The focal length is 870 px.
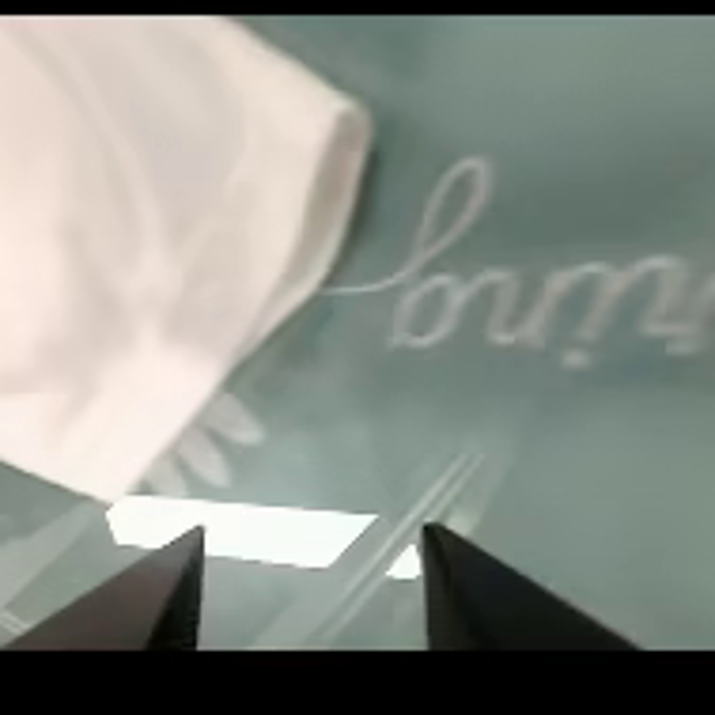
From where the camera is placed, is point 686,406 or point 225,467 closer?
point 686,406

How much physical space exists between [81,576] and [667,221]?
22.5cm

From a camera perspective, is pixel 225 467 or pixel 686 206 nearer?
pixel 686 206

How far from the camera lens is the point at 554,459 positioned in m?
0.18

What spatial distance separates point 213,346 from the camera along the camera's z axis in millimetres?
218

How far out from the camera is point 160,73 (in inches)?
7.56

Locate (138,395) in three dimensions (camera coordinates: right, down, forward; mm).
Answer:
(-61, 11, 239)

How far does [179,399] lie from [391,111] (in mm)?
100

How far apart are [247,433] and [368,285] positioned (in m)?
0.06

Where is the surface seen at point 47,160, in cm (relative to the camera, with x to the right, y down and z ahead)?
(-7.8, -5.0, 21.7)

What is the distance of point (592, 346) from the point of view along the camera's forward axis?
17.1 cm

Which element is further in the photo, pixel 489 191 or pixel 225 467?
pixel 225 467

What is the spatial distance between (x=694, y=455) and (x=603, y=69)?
7.3 cm

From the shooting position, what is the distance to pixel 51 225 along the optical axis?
0.22 meters

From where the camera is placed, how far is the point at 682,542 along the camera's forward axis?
176 millimetres

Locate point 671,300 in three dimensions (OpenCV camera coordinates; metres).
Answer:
(0.056, -0.010, 0.160)

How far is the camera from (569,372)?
0.17 metres

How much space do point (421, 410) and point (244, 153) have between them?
69 millimetres

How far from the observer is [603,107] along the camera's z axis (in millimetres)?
154

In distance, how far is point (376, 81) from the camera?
0.17 metres
